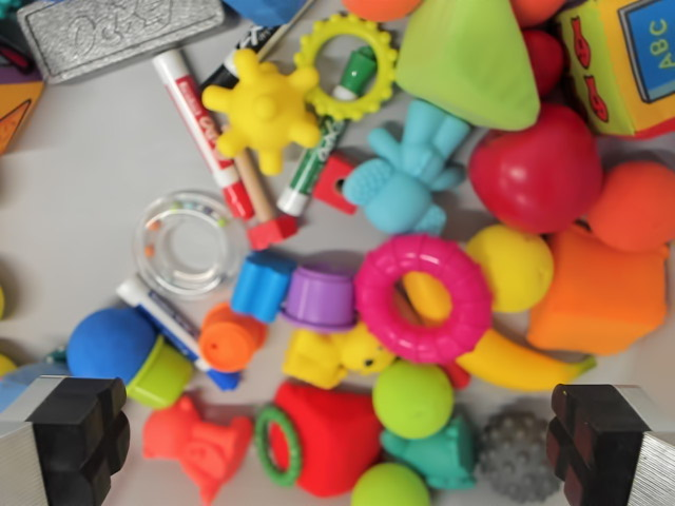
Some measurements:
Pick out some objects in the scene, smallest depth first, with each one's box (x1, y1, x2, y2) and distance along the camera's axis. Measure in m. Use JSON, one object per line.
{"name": "yellow spiky toy", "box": [202, 50, 321, 176], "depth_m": 0.313}
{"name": "silver whiteboard eraser", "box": [18, 0, 226, 83], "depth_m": 0.341}
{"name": "yellow toothed ring", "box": [294, 14, 398, 121], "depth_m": 0.347}
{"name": "red dry erase marker", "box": [153, 50, 254, 219], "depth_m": 0.352}
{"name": "light blue rubber toy", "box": [343, 100, 470, 235], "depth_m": 0.352}
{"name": "pink ring toy", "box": [355, 235, 491, 364], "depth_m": 0.363}
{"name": "purple toy cup", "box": [283, 266, 356, 333], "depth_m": 0.373}
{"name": "light blue rubber toy", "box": [0, 362, 71, 412], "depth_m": 0.376}
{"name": "yellow toy banana", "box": [403, 272, 596, 392], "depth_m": 0.402}
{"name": "coral rubber animal toy", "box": [283, 323, 396, 389], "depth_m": 0.403}
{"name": "gray spiky ball", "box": [480, 412, 560, 504], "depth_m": 0.404}
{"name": "light blue rubber toy", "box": [381, 415, 476, 490], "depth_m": 0.409}
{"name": "clear ring rattle", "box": [134, 192, 249, 298], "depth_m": 0.410}
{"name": "coral rubber animal toy", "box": [143, 396, 253, 506], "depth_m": 0.429}

